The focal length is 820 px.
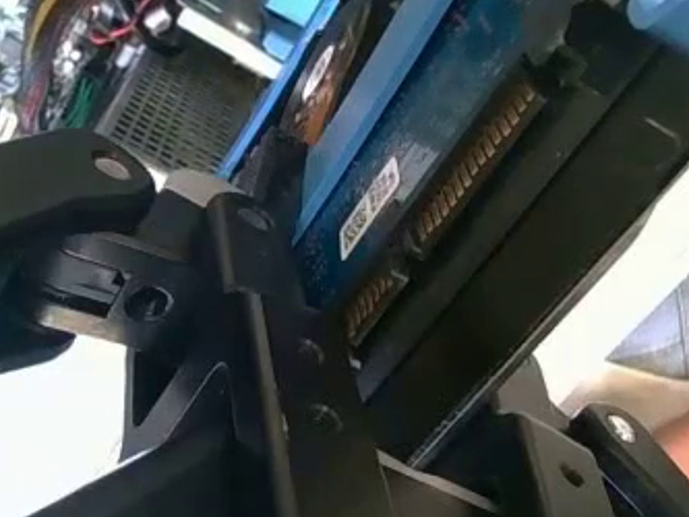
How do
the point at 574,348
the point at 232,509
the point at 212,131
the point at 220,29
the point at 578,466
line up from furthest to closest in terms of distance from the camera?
the point at 574,348, the point at 212,131, the point at 220,29, the point at 578,466, the point at 232,509

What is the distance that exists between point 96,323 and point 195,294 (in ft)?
0.044

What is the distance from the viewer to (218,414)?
9.0 cm

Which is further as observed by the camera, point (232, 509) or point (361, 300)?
point (361, 300)

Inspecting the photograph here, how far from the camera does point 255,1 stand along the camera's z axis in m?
0.289

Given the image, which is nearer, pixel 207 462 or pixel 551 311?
pixel 207 462

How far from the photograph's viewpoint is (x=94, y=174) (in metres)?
0.102

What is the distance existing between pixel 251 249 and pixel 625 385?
707 mm

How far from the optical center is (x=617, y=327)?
55.5 cm

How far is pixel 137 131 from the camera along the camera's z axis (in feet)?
1.028

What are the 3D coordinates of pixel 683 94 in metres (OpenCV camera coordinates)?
(0.037, -0.018, 0.090)

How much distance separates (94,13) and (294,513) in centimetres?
36.3

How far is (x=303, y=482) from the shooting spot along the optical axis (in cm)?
7.4

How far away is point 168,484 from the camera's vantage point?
0.250ft

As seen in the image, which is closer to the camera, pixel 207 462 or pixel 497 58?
pixel 207 462

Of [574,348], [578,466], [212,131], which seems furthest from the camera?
[574,348]

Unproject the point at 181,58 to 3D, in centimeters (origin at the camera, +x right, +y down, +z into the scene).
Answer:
(-7.9, -9.7, 39.2)

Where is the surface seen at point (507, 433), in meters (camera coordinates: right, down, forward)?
(0.021, 0.022, 0.105)

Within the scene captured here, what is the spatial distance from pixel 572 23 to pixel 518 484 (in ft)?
0.176

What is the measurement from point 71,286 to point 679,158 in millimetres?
74

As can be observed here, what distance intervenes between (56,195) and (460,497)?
5.9 cm

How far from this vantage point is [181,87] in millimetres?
366

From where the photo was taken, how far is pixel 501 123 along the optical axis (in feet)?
0.334
